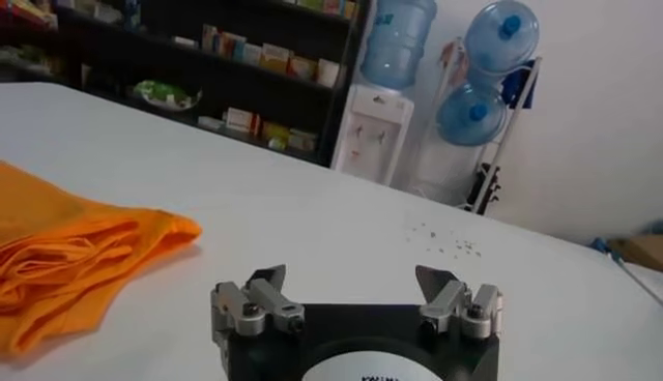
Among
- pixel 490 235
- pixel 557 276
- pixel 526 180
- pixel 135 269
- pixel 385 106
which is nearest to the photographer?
pixel 135 269

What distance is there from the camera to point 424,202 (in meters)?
0.636

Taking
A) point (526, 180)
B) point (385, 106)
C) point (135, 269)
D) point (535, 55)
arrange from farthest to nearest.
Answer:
point (526, 180) > point (535, 55) > point (385, 106) > point (135, 269)

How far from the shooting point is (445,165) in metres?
1.918

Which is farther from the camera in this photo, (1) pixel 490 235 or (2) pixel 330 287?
(1) pixel 490 235

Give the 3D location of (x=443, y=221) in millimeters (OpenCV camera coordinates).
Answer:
(184, 49, 575)

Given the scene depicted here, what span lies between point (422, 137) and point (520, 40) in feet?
2.265

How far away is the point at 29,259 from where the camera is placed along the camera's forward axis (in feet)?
0.790

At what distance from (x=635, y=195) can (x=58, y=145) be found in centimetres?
239.0

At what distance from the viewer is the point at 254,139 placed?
1.872 m

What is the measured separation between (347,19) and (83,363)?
1.628 metres

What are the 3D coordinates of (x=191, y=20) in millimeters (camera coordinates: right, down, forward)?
(-810, -963, 1890)

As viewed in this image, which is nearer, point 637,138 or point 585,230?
point 637,138

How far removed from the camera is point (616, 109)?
166.4 cm

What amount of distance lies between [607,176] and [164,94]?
2415 mm

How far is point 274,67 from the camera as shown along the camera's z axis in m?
1.795

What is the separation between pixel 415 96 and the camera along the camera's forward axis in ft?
5.937

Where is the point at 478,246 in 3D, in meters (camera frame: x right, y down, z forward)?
(0.218, 0.084, 0.517)

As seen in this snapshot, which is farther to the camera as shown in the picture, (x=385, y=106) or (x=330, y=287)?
(x=385, y=106)

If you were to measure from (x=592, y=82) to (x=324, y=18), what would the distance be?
133.8 centimetres

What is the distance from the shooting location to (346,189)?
23.49 inches

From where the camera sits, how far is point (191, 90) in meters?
2.018

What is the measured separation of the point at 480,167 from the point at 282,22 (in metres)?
1.318
